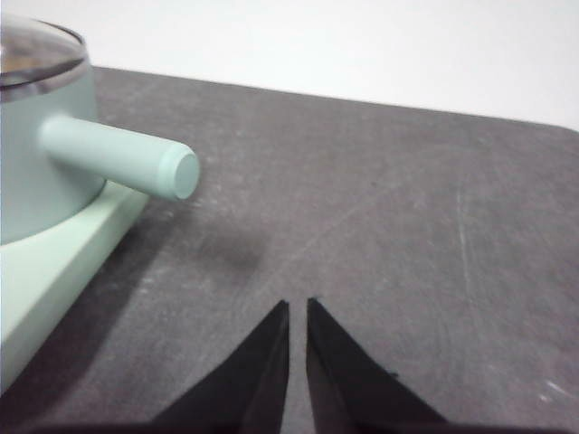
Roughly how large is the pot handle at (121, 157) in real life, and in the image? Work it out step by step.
True span ≈ 8.6 cm
Endpoints: (41, 137), (198, 176)
Span in the image = √((198 − 41)² + (176 − 137)²) = 162 px
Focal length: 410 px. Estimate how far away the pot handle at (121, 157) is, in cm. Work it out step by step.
Distance = focal length × true span ÷ span in the image = 410 × 8.6 ÷ 162 = 21.8 cm
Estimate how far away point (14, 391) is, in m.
0.220
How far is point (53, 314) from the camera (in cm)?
22.1
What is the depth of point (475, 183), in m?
0.491
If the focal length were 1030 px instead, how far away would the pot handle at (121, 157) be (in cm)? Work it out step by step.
Distance = focal length × true span ÷ span in the image = 1030 × 8.6 ÷ 162 = 54.7 cm
